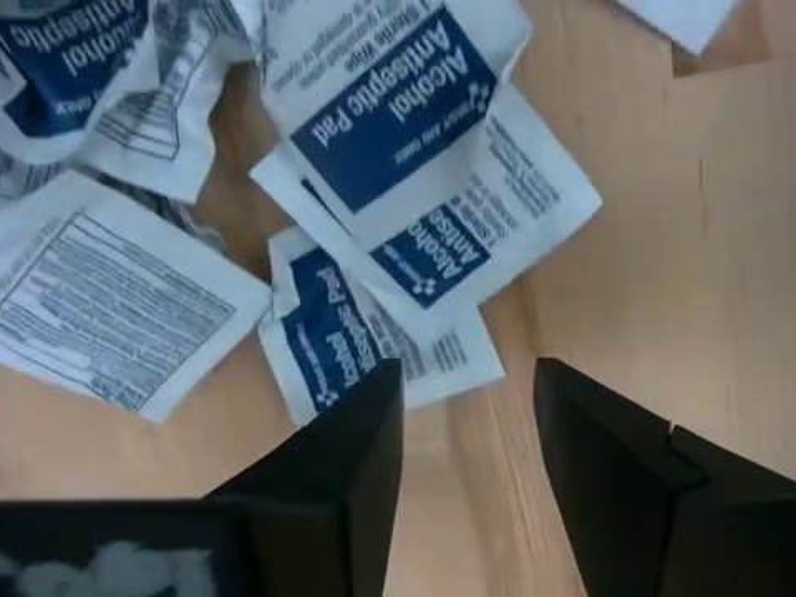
Operator: Which of the small white packet seen at x=77, y=291 or the blue-printed packet seen at x=387, y=68 could be slid right, as the camera sees it, without getting any closer to the other?
Robot: The blue-printed packet
Operator: If the image were wrongly displayed as its mirror image, which way would one look from the blue-printed packet seen at x=387, y=68 to find the small white packet seen at x=77, y=291, right or left?
Robot: Right
Operator: Cropping slivers off the image's lower edge, which object is lost sooner, the small white packet seen at x=77, y=291 or the blue-printed packet seen at x=387, y=68?
Robot: The small white packet
